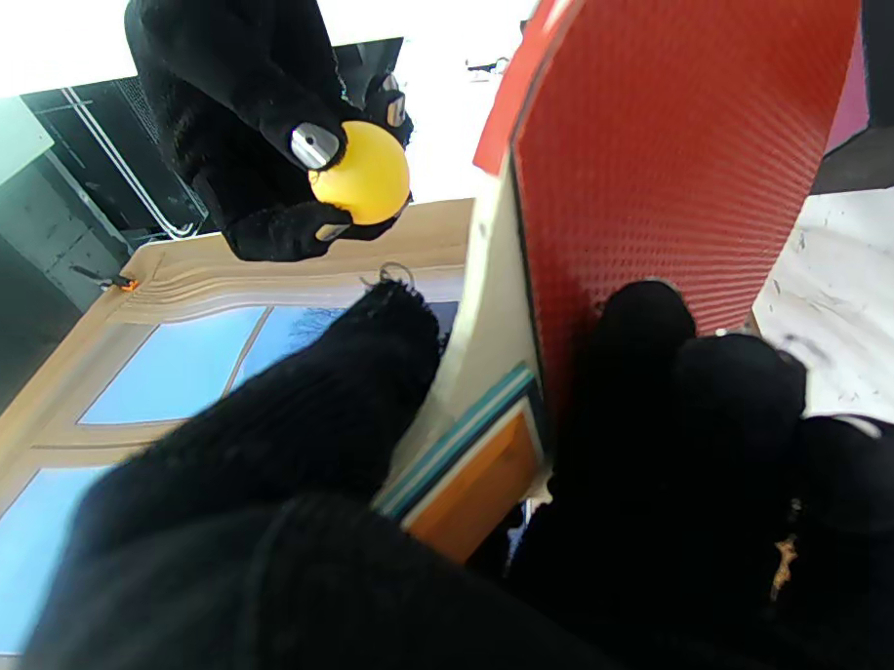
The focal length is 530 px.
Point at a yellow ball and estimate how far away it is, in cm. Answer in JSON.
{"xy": [363, 183], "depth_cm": 20.6}
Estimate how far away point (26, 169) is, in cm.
216.3
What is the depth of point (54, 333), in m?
2.487
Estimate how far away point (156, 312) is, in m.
0.885
